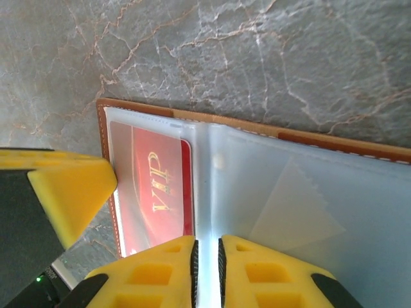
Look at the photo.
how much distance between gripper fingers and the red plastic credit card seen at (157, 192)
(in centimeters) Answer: 3.4 cm.
